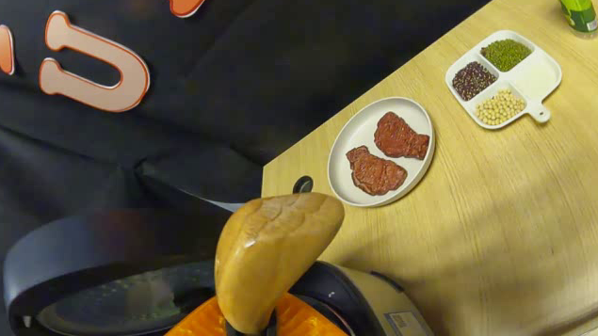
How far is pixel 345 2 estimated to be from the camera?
46.6cm

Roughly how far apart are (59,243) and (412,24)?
628 mm

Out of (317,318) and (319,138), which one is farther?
(319,138)

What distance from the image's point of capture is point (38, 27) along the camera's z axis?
402 millimetres

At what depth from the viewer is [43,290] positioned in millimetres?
92

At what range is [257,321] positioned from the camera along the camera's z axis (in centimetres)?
10.1

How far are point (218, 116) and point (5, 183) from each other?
2.174ft

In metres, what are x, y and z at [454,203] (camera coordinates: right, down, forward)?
(0.216, 0.057, 0.375)

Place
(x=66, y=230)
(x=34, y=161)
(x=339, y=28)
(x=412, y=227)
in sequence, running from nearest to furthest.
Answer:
1. (x=66, y=230)
2. (x=412, y=227)
3. (x=339, y=28)
4. (x=34, y=161)

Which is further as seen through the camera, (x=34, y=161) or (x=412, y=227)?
(x=34, y=161)

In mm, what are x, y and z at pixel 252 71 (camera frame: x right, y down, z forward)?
(-90, -226, 588)

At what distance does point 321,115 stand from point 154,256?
2.038 feet

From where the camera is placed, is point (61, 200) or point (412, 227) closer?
point (412, 227)

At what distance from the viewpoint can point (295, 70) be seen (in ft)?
1.95

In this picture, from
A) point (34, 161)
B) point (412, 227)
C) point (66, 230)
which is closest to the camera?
point (66, 230)

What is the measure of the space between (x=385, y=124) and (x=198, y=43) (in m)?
0.40

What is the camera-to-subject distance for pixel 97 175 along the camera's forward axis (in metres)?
0.71

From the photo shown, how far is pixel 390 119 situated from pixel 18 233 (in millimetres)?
1058

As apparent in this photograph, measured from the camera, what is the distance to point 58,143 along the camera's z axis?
25.66 inches

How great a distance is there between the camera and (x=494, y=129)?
0.36 meters

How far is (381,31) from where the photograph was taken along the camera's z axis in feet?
1.70

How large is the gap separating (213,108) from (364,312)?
1.969ft

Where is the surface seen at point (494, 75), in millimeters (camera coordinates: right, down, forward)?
(308, -150, 371)
